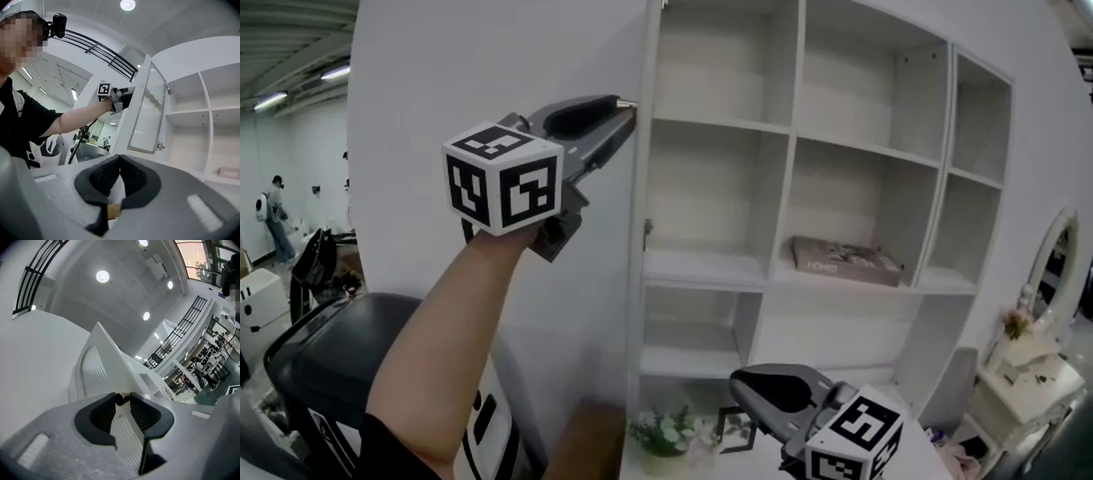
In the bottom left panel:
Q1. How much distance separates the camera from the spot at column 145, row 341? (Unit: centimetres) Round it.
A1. 595 centimetres

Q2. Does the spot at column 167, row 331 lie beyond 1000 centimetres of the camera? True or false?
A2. False

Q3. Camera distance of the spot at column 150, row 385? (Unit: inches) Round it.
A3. 38 inches

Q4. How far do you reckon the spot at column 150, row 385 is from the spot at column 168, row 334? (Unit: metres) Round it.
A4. 7.65 metres

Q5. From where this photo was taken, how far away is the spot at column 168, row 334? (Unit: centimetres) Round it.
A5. 623 centimetres

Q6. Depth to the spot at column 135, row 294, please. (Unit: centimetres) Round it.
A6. 362 centimetres

